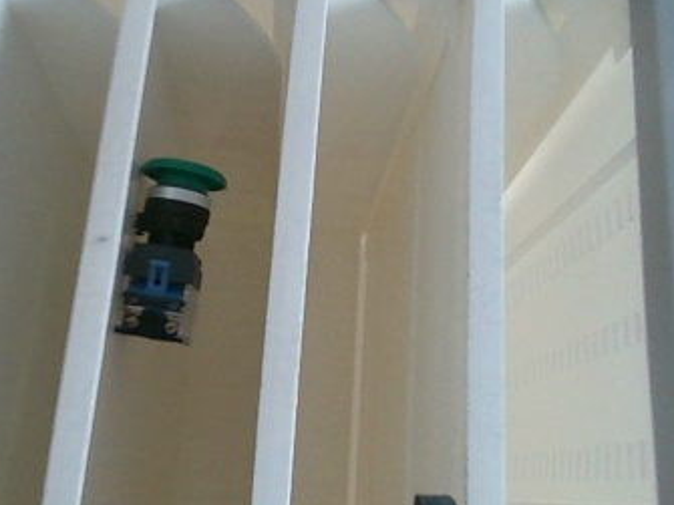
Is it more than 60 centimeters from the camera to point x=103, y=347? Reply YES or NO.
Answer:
NO.
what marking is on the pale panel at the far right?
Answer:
rows of short, faint lines
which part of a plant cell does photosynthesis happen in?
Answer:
the chloroplasts
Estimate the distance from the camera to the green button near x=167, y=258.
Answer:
Approx. 32.1 centimeters.
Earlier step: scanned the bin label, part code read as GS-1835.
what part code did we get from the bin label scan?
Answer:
The part code was GS-1835.
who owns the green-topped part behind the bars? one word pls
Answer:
Unknown
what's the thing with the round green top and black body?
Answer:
It's a mushroom-head push button.
